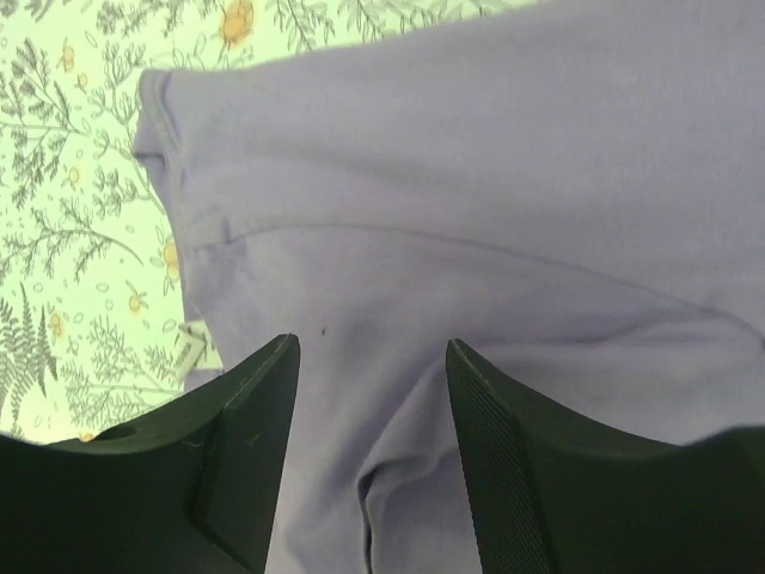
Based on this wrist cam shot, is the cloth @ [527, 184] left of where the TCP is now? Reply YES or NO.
NO.

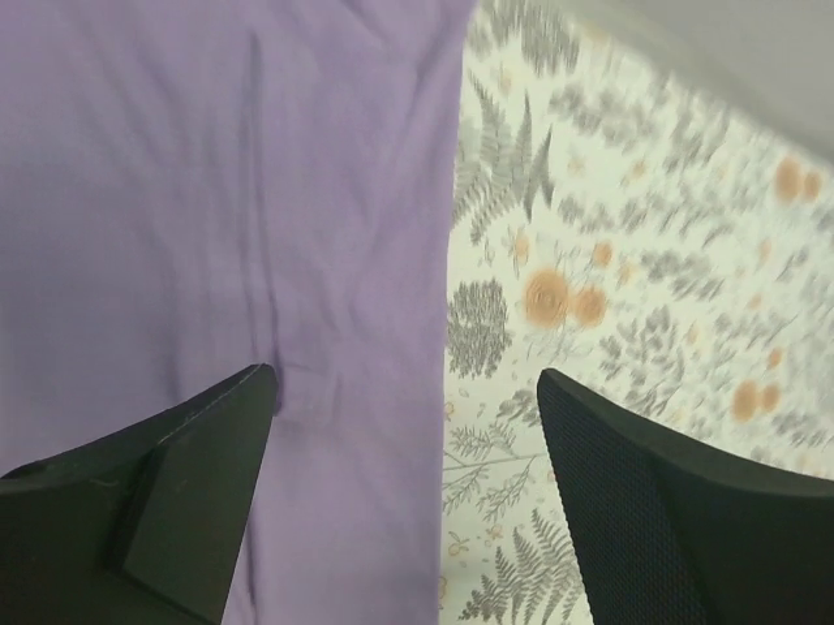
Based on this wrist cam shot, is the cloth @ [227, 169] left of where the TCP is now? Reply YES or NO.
YES.

